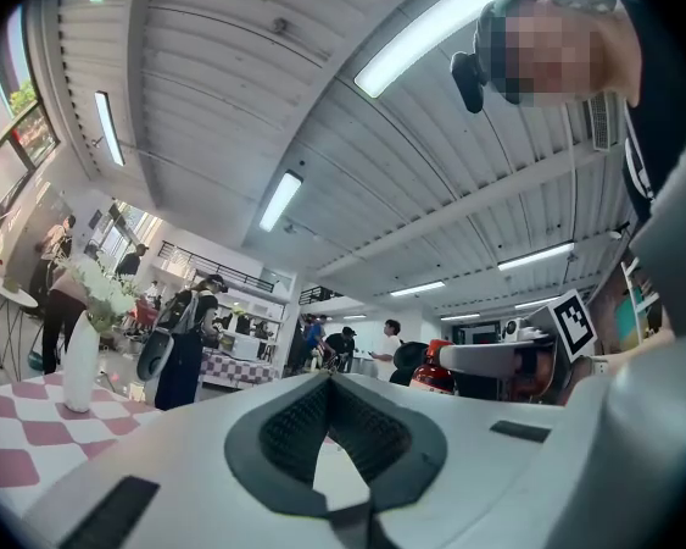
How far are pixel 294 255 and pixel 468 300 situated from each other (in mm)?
5037

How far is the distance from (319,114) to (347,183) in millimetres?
872

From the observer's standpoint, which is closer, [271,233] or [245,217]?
[245,217]

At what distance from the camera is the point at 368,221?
2713mm

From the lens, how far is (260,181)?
2.166 metres

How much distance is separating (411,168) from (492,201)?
104.4cm

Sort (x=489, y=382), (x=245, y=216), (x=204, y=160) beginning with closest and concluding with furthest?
(x=489, y=382) → (x=204, y=160) → (x=245, y=216)

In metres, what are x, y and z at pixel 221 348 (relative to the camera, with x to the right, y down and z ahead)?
(-1.468, 0.897, 1.884)

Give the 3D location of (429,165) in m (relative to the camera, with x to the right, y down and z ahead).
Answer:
(0.934, -1.169, 1.716)

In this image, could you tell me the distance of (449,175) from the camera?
176.9 cm

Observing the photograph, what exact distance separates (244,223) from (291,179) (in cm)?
185.0

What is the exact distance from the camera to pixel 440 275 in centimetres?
385.0

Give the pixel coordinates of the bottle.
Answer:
(434, 369)

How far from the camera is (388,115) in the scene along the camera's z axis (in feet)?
4.356

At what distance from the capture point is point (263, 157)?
1852 mm

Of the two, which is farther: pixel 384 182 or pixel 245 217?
pixel 245 217

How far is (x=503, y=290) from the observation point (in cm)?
393.0

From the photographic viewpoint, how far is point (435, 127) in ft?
4.389
